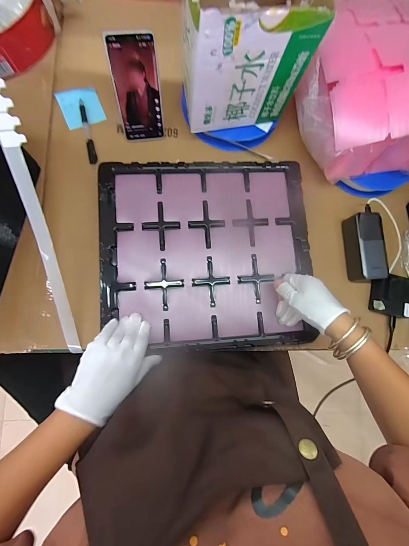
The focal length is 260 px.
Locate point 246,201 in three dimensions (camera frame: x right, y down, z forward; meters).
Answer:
(0.079, -0.135, 0.496)

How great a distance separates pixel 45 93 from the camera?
53.3cm

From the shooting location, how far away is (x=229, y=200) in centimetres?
49.4

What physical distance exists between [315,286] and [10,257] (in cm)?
52.5

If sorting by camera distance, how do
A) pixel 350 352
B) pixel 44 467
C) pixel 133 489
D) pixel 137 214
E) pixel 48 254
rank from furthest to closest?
pixel 137 214
pixel 48 254
pixel 350 352
pixel 44 467
pixel 133 489

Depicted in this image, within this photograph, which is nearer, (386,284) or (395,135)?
(395,135)

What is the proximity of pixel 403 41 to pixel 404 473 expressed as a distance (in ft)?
1.928

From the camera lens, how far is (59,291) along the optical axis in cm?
43.5

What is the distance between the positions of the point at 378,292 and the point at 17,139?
0.654 metres

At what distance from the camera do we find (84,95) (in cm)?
53.2

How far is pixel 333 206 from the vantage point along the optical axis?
0.562m

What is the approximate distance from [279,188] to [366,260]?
0.211 m

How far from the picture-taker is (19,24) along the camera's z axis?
0.474 metres

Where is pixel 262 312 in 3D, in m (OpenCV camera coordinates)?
(0.103, 0.070, 0.472)

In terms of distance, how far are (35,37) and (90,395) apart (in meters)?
0.653

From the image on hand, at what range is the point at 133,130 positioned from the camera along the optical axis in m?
0.513

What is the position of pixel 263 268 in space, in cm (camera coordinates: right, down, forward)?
(10.8, -0.8, 48.2)

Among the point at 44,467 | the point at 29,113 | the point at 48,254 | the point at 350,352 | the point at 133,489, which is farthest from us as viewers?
the point at 29,113

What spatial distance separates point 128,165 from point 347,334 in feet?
1.463

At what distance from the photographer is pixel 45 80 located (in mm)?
534

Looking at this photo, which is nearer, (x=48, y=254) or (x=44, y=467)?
(x=44, y=467)

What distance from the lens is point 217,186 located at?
49.3 cm

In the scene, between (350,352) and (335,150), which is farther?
(335,150)
